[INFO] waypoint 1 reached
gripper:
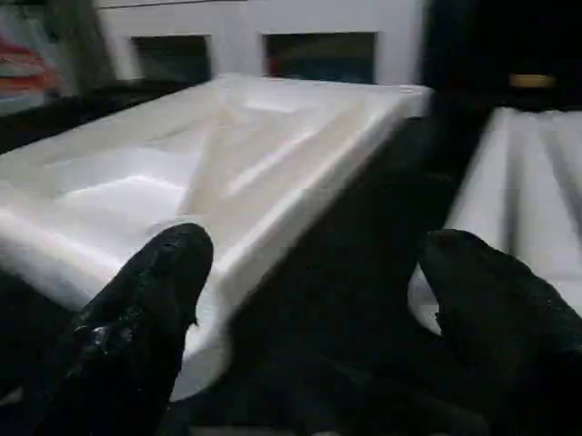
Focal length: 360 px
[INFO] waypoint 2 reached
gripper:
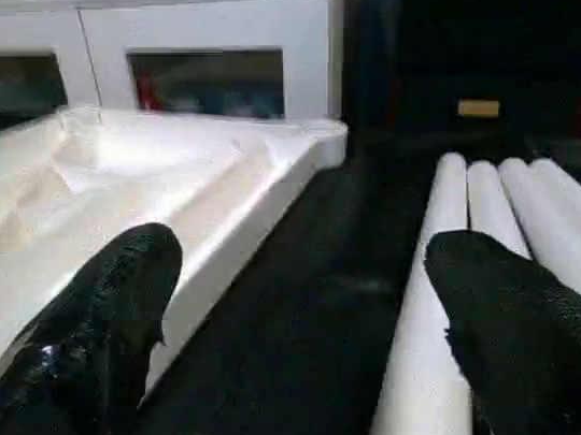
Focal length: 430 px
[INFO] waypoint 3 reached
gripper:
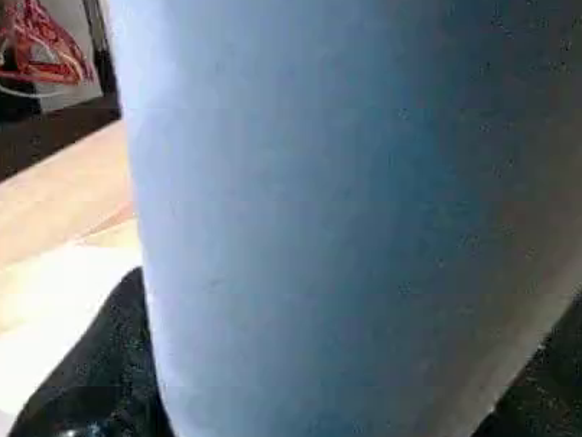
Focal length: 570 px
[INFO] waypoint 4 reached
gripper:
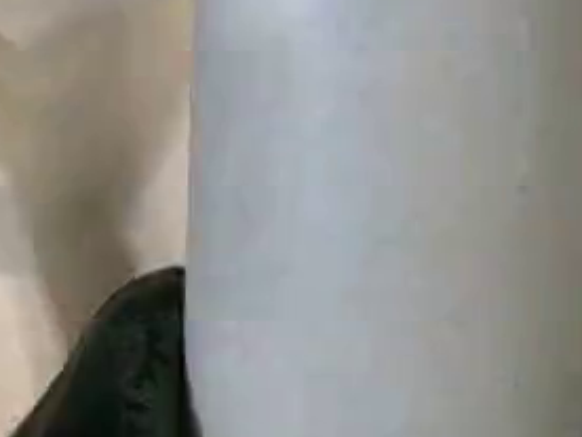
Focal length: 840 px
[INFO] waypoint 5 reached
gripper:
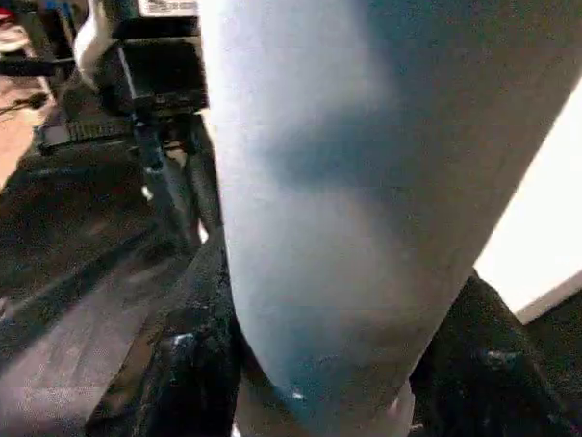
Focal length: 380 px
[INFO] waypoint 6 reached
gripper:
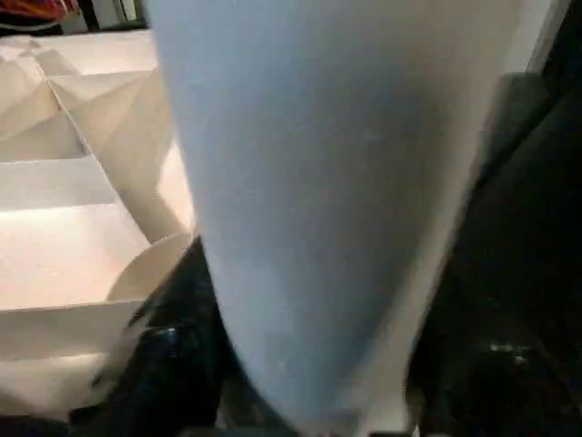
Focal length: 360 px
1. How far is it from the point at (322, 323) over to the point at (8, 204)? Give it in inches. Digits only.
11.8
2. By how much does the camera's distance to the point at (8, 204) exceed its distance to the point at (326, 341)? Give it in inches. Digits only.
8.0
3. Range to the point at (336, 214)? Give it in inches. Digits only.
1.9
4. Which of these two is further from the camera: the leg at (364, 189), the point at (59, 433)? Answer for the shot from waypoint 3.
point at (59, 433)
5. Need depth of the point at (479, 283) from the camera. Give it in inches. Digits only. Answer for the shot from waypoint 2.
3.1
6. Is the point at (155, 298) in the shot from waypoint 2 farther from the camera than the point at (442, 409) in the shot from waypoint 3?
Yes
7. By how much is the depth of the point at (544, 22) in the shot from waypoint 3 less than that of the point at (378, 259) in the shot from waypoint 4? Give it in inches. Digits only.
1.3
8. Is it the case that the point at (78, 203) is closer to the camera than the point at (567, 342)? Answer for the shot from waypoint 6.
No
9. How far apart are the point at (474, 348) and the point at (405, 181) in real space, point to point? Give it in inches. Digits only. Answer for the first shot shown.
11.7
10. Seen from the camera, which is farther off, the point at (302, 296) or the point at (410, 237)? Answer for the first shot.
point at (410, 237)
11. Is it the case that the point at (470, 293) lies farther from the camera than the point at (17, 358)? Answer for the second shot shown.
Yes
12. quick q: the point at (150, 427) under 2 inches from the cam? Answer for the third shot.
No
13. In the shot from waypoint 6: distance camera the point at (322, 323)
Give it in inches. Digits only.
2.4
